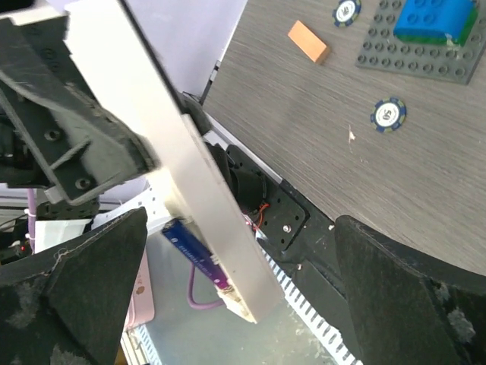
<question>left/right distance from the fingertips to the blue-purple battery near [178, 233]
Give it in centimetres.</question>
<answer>About 2.8 cm to the left.</answer>
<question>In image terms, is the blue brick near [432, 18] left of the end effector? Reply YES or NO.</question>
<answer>NO</answer>
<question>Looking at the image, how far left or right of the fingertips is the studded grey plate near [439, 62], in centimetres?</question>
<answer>About 19.9 cm to the right.</answer>
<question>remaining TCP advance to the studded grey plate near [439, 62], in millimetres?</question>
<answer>That'd be 224 mm.</answer>
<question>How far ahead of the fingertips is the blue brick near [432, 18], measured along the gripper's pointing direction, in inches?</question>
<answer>Looks like 9.0 in.</answer>
